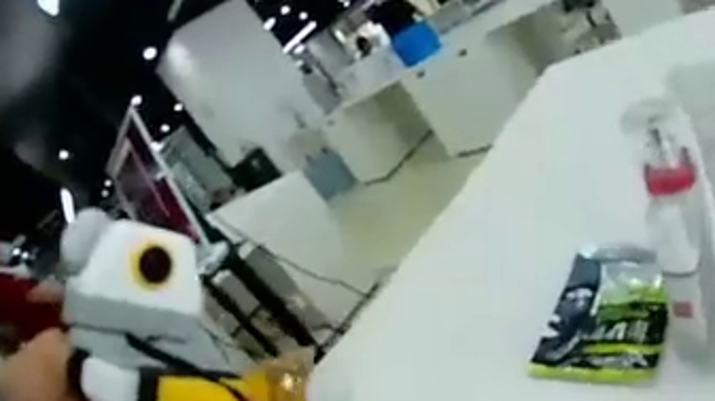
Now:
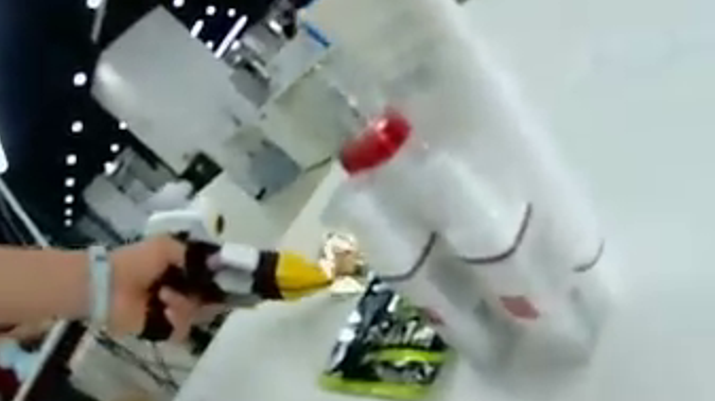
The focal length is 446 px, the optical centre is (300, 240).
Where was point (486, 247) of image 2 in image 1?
out of view
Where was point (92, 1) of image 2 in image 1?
out of view
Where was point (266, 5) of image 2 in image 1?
[335, 14]
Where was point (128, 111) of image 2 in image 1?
[190, 93]
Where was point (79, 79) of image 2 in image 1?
[149, 53]
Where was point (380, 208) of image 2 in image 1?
[682, 222]
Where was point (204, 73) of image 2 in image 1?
[273, 69]
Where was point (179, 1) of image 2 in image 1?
out of view
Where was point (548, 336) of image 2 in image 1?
out of view
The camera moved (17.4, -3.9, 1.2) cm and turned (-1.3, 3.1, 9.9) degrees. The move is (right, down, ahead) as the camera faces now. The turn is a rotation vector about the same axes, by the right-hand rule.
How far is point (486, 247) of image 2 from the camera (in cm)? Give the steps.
Match in image 1: out of view, so can't triangulate
Depth ≈ 14.9 cm
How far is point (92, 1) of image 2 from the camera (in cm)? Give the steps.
Match in image 1: out of view, so can't triangulate
Depth ≈ 317.5 cm
